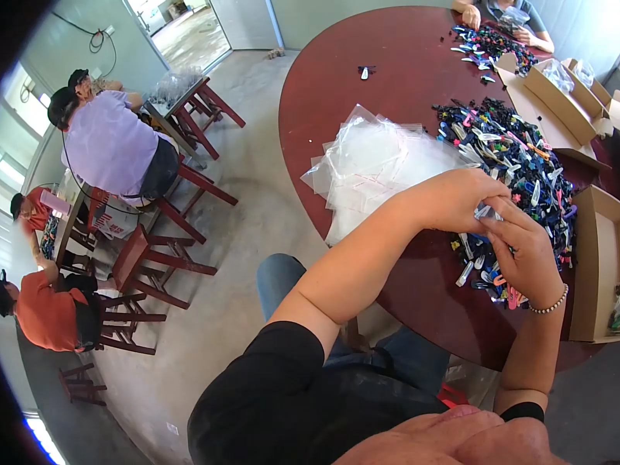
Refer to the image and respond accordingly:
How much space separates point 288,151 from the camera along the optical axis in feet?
1.472

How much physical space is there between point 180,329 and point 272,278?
3.493 ft

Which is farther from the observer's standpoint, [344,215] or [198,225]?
[198,225]

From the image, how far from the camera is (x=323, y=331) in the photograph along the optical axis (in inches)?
11.49

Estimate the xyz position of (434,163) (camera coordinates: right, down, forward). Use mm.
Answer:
(213, -122, 360)

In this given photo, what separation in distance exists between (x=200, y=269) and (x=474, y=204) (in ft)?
4.289

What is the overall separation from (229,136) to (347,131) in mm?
1595

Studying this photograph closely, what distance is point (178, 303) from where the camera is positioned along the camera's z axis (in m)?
1.277

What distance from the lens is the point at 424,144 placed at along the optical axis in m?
0.376

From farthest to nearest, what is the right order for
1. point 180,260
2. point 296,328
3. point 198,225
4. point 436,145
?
point 198,225 → point 180,260 → point 436,145 → point 296,328

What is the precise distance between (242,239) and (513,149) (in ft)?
4.373

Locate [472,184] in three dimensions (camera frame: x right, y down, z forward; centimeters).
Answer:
(18.0, -5.5, 21.9)

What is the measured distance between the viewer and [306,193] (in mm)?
410

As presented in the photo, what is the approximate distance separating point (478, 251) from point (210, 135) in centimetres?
197.3

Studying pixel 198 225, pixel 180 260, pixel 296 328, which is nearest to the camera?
pixel 296 328

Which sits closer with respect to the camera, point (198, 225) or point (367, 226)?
point (367, 226)

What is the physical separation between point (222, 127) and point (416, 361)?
1.996 m

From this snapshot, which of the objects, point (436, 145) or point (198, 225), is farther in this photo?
point (198, 225)

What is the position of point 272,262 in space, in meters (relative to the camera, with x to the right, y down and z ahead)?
(-0.102, 0.079, 0.639)

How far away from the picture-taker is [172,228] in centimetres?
146.4

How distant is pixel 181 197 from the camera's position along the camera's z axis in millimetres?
1610

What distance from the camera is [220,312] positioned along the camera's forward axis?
1.267 m

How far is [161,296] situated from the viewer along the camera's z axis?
118.4 cm
